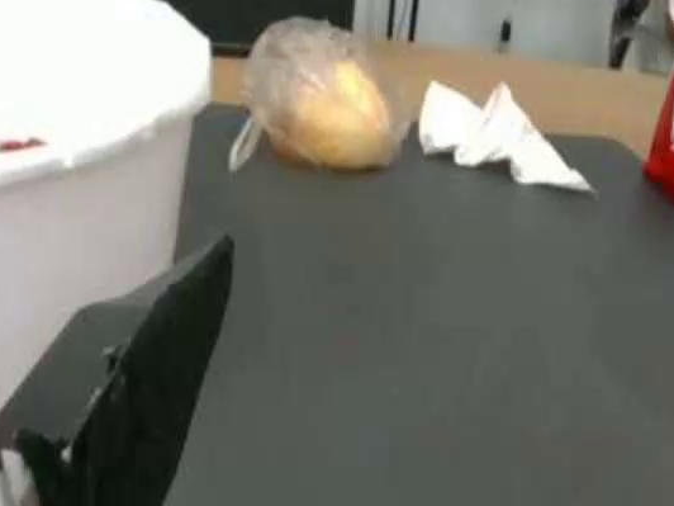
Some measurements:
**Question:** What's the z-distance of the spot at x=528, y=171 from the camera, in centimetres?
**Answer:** About 48.2 centimetres.

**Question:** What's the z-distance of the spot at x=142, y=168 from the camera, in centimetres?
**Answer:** About 22.7 centimetres.

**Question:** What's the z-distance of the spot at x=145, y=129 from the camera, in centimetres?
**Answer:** About 21.5 centimetres.

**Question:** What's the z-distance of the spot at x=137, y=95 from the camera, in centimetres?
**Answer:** About 32.8 centimetres.

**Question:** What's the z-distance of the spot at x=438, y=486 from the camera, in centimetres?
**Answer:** About 23.8 centimetres.

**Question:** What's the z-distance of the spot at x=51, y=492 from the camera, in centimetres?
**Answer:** About 7.9 centimetres.

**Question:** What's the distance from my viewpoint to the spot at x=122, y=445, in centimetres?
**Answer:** About 9.0 centimetres.

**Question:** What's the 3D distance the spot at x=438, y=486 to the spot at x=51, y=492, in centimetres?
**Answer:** About 18.2 centimetres.

